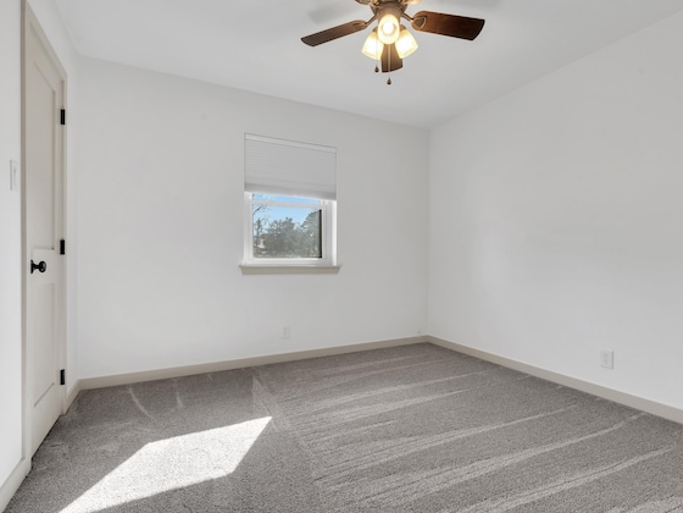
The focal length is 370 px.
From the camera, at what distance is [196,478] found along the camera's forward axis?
1.73 m

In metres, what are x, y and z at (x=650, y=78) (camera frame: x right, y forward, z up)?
(2.02, 2.36, 1.16)

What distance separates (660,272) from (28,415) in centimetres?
359

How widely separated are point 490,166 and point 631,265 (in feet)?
5.00

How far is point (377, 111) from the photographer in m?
3.85

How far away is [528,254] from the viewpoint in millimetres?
3203

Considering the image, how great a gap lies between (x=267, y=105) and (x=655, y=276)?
10.9ft

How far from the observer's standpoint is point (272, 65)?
116 inches

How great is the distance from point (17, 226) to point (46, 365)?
3.08 feet

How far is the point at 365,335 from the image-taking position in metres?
4.01

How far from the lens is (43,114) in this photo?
211cm

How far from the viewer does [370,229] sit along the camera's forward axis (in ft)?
13.2

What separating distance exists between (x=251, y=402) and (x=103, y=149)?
2189 millimetres

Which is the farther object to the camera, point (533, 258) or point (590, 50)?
point (533, 258)

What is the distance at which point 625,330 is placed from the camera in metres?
2.52

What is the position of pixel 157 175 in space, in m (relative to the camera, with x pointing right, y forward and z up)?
(-1.47, 3.08, 0.65)

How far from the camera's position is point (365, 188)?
13.1 ft

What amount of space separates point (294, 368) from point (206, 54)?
262 cm

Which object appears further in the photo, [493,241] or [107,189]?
[493,241]

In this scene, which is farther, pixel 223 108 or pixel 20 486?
pixel 223 108

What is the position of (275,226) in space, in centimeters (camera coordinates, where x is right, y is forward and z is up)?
(-64, 365, 29)

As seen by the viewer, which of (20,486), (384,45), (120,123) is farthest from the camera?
(120,123)

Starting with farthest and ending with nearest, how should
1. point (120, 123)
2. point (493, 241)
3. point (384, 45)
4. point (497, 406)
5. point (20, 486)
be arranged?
point (493, 241), point (120, 123), point (497, 406), point (384, 45), point (20, 486)
